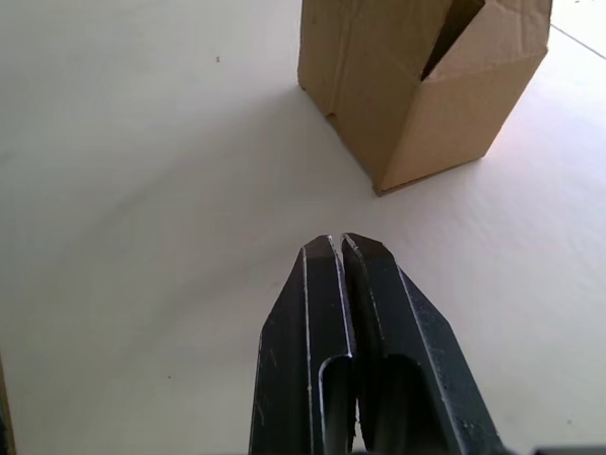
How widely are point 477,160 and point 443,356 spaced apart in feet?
0.598

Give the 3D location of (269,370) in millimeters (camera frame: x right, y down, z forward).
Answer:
(-5, 22, 60)

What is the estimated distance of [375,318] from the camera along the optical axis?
65 millimetres

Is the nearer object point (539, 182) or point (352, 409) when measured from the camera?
point (352, 409)

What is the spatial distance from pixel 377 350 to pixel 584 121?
0.804 feet

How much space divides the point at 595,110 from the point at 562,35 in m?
0.081

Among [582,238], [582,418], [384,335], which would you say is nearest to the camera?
[384,335]

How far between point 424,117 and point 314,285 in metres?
0.125

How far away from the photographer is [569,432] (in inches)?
5.62

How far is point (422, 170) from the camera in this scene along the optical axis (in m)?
0.204

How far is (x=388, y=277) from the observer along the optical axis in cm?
7.3

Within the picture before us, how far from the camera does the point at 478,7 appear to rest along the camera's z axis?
0.468 feet

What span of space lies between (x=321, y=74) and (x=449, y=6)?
0.313 ft

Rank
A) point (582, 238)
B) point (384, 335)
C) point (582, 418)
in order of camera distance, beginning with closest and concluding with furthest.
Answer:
1. point (384, 335)
2. point (582, 418)
3. point (582, 238)

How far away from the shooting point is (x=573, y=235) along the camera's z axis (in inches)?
7.45

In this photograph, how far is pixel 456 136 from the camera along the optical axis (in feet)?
0.626

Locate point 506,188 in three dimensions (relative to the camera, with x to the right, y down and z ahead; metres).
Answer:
(0.107, -0.020, 0.206)

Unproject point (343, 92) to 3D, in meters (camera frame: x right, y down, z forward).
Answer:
(0.021, -0.070, 0.206)

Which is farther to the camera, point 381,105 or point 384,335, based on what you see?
point 381,105

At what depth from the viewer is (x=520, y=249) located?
18.6 centimetres

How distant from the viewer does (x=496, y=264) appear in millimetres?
182

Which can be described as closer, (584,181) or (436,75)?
(436,75)

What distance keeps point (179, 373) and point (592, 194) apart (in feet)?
0.716
